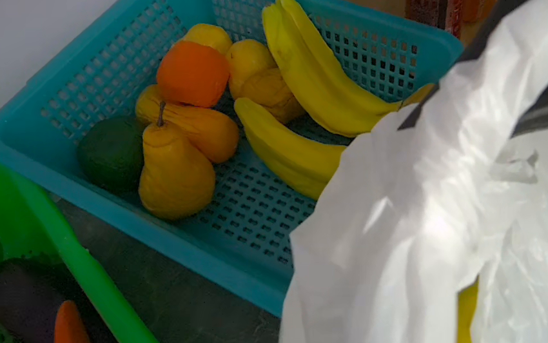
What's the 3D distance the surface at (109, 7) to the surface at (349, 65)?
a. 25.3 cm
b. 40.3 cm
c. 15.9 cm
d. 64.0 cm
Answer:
a
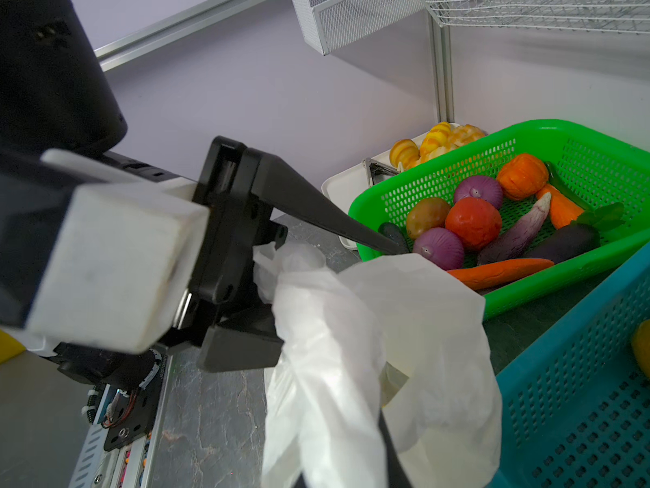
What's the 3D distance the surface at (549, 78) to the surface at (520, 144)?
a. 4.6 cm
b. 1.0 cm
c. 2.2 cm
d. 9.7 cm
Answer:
d
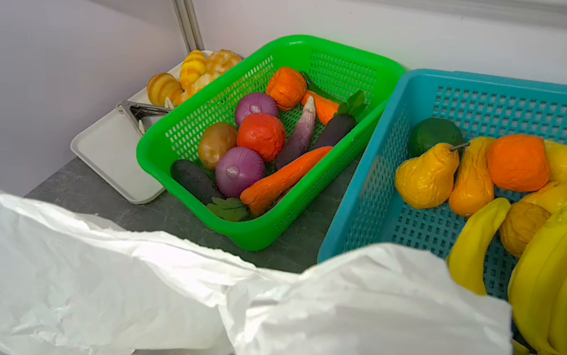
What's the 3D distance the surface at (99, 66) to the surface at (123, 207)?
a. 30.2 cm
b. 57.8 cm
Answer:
a
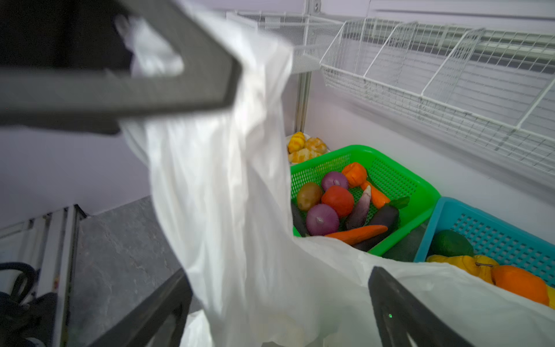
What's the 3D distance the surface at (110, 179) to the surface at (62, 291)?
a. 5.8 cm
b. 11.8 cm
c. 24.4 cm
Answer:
c
